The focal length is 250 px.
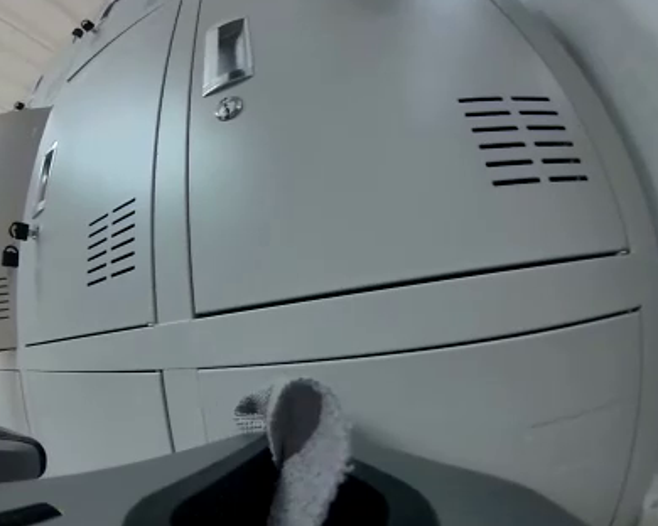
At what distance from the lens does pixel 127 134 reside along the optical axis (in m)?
0.181

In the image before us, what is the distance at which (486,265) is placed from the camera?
0.373 feet

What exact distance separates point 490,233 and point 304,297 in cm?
9.6

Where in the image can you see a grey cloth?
(301, 449)

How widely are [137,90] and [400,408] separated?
13.45 inches

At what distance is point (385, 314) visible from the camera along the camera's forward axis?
0.116 m

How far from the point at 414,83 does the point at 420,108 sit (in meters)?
0.021

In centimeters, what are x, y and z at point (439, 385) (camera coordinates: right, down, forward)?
(5.2, 5.4, 10.5)

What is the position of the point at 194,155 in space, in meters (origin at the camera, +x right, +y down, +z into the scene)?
(-0.089, -0.076, 0.157)

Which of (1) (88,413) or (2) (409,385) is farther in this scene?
(1) (88,413)

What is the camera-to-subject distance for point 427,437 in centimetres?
10.0

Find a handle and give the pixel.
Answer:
(230, 49)

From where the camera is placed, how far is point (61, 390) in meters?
0.142

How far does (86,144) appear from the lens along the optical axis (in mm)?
197

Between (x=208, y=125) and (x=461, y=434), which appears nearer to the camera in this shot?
(x=461, y=434)

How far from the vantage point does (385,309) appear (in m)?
0.116

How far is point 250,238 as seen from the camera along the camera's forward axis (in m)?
0.136

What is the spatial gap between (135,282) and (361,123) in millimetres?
175
